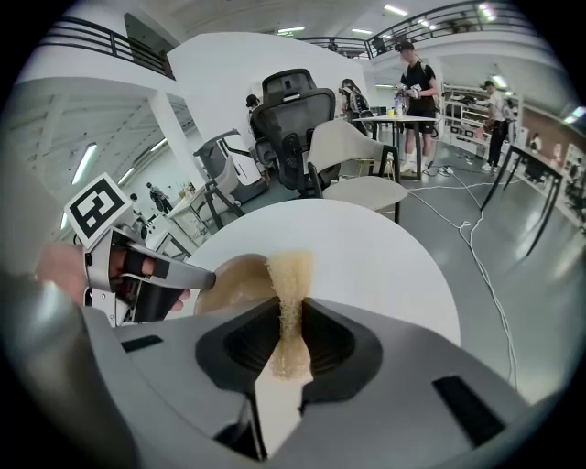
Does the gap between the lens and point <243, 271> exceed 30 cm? No
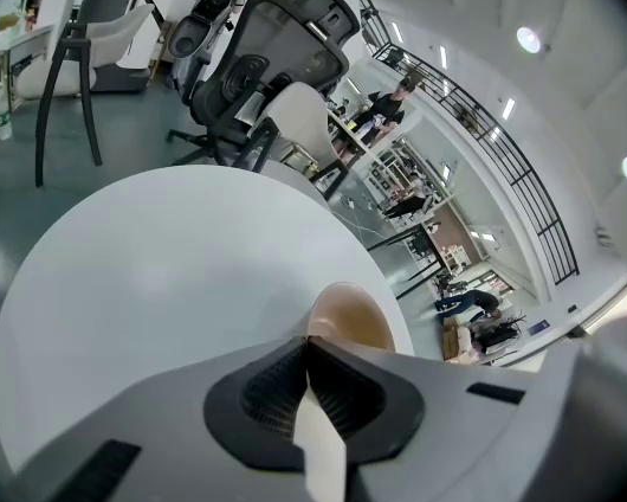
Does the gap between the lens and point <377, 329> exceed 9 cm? Yes
